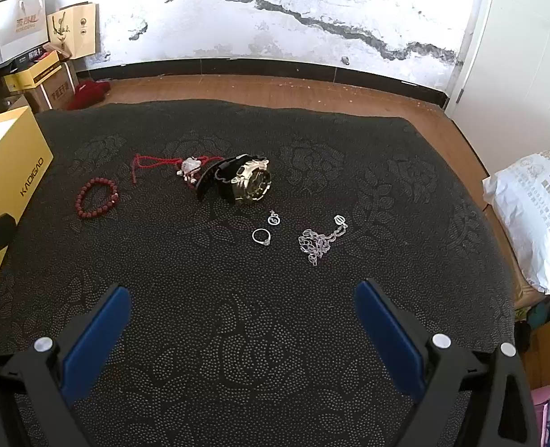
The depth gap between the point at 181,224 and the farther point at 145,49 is 966mm.
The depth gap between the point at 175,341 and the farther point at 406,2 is 806mm.
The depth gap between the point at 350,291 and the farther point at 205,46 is 1026mm.
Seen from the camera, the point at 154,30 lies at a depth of 1170mm.
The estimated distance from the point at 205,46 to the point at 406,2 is 1200mm.
